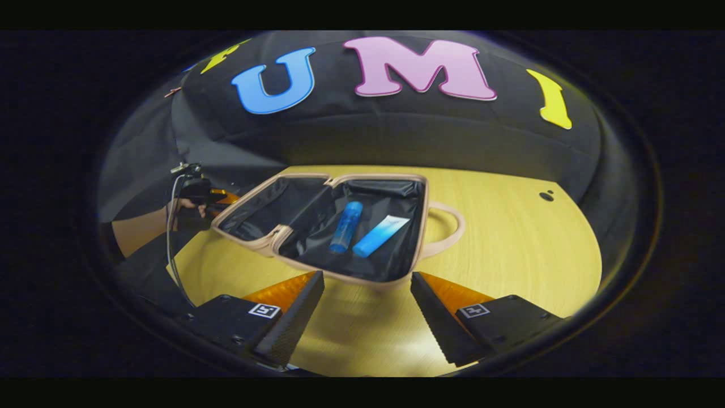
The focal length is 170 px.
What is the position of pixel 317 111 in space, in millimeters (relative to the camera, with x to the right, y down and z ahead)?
(-141, -371, 414)

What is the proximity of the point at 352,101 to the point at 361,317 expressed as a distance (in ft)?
1.833

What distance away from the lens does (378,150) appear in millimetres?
519

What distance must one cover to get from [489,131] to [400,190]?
362 mm

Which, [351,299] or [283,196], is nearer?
[351,299]

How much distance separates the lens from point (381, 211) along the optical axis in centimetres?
38.3

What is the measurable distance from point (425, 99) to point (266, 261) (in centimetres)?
58.9

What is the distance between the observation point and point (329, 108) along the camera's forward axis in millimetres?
398

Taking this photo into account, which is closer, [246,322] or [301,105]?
[246,322]

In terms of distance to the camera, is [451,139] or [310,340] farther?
[451,139]

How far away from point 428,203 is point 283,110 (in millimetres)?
560

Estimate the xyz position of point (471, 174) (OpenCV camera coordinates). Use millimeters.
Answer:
(364, -165, 467)

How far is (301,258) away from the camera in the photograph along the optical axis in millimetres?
314

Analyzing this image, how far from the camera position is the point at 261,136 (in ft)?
1.713

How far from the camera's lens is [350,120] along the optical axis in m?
0.431

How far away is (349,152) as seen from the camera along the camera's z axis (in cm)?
55.2

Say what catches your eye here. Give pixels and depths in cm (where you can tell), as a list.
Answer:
- blue bottle [346,225]: 34.8 cm
- pale handle [447,229]: 32.6 cm
- wooden table [510,250]
- suitcase [323,226]: 37.5 cm

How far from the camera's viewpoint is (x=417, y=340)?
0.542 feet
